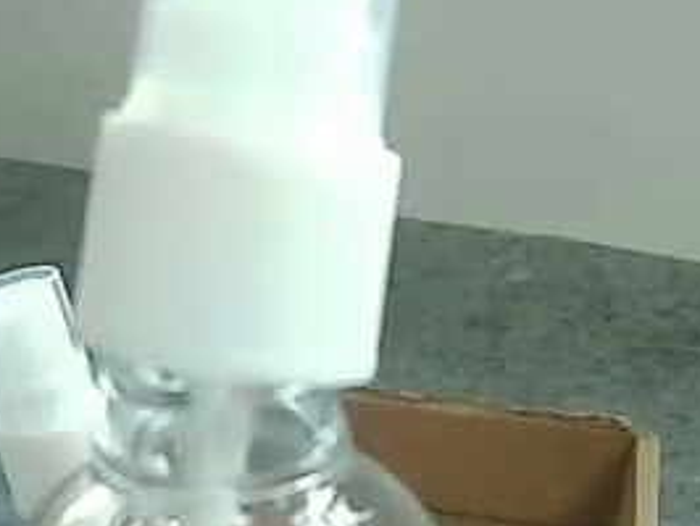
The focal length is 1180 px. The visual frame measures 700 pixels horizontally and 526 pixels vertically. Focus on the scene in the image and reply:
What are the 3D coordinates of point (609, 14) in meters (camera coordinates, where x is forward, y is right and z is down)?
(0.447, 0.094, -0.090)

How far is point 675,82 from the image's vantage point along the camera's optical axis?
0.45 metres

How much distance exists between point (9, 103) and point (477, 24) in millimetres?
230

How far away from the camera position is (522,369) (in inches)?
16.61

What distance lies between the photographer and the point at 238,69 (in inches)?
3.42

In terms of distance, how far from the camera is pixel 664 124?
46.0 centimetres

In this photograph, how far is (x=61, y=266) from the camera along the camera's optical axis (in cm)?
48.5

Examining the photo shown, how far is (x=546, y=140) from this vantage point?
0.48 metres

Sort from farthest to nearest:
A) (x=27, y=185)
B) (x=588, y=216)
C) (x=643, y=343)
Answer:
(x=27, y=185), (x=588, y=216), (x=643, y=343)

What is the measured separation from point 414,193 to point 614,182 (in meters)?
0.08

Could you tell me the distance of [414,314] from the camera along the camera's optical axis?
453mm

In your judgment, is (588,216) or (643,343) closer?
(643,343)

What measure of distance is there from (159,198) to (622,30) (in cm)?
38.6

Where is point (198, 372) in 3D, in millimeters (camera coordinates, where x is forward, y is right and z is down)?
(90, -12, 8)

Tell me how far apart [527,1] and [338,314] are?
382 millimetres

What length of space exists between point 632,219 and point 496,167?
58mm

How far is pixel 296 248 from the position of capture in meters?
0.09

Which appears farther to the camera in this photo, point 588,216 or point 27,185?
point 27,185

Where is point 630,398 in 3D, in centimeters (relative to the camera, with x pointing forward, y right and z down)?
(40.8, 9.5, 4.6)

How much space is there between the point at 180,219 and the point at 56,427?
127 mm

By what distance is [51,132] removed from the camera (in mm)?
560

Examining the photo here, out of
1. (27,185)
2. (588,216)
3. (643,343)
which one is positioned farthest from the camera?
(27,185)
